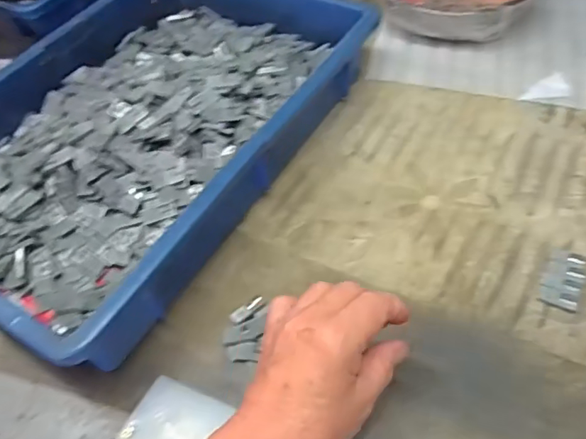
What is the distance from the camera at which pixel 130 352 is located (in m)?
0.410

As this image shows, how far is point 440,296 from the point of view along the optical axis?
40.9 cm

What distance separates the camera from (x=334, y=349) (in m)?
0.262

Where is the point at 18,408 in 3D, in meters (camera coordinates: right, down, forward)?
(-0.208, 0.143, 0.398)

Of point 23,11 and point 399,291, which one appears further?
point 23,11

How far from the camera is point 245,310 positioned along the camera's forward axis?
0.415 m

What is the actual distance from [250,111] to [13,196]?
224 mm

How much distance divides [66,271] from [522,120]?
45.9 centimetres

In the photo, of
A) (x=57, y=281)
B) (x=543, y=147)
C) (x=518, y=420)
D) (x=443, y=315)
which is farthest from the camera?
(x=543, y=147)

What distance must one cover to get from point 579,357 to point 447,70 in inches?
13.43

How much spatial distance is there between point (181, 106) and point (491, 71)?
0.341 m

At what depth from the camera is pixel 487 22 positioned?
0.545 meters

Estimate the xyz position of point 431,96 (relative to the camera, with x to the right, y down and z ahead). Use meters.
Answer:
(0.153, -0.135, 0.553)

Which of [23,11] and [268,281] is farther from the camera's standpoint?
[23,11]

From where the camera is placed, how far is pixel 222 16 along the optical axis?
2.144 feet

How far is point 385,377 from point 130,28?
0.531 meters

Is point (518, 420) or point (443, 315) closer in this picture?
point (518, 420)

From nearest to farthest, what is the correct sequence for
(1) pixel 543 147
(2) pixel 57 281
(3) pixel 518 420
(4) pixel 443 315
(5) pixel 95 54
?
(3) pixel 518 420 < (4) pixel 443 315 < (2) pixel 57 281 < (1) pixel 543 147 < (5) pixel 95 54

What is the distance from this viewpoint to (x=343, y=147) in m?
0.525

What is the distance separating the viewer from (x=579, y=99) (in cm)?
52.6

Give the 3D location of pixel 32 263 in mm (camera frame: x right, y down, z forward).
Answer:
(-216, 37, 436)

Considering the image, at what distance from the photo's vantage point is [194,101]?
1.555 feet

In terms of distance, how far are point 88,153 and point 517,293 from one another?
1.248 feet
